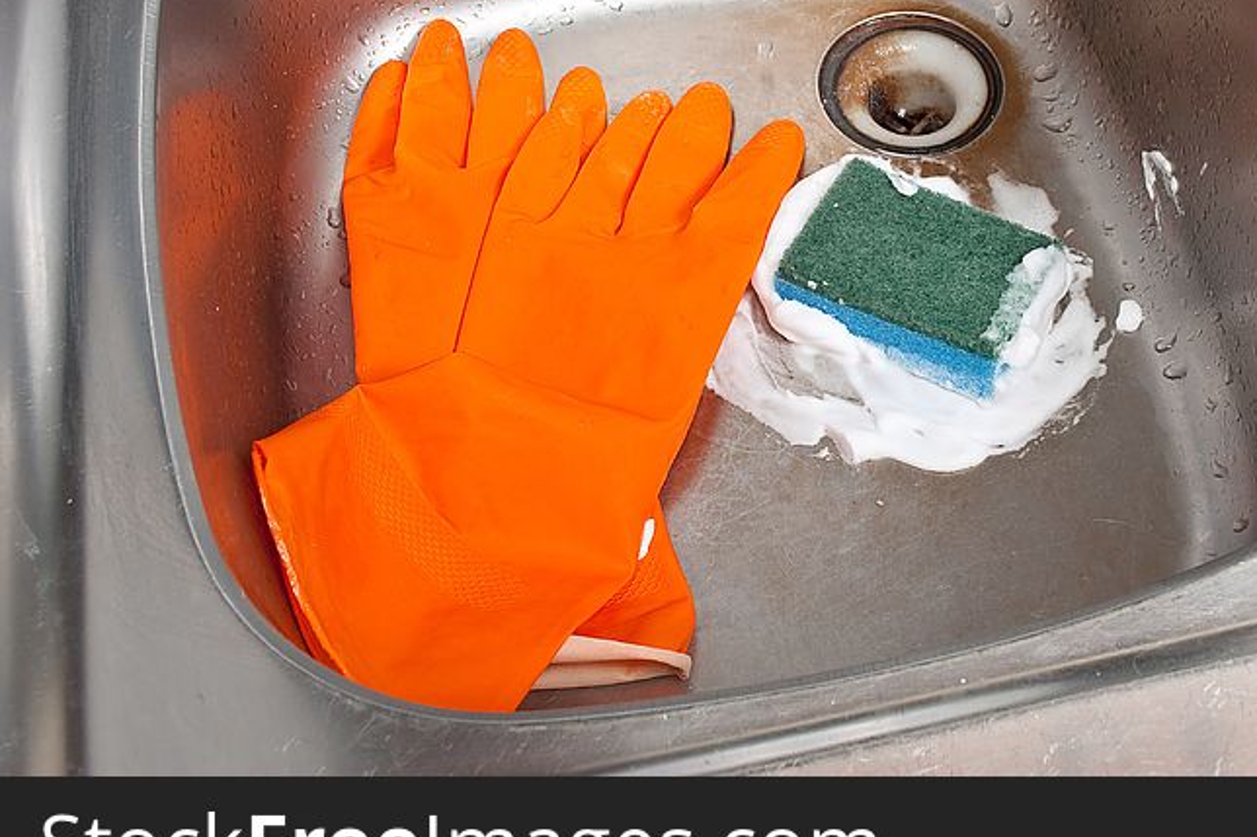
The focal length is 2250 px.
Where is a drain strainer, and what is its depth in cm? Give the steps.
Pixel: (910, 84)
Edges: (818, 77), (1000, 90)
Size in the image = √((1000 - 818)² + (90 - 77)²) = 182 px
Physical size ≈ 7.4 cm
Distance = focal length × physical size / size in the image = 2250 × 7.4 / 182 = 91.5 cm
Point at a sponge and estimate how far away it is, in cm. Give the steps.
Pixel: (918, 276)
Edges: (805, 225), (1019, 320)
Size in the image = √((1019 - 805)² + (320 - 225)²) = 234 px
Physical size ≈ 8.7 cm
Distance = focal length × physical size / size in the image = 2250 × 8.7 / 234 = 83.7 cm
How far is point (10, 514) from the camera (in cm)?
66.2
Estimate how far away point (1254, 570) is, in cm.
65.7
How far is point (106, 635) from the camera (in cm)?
64.7
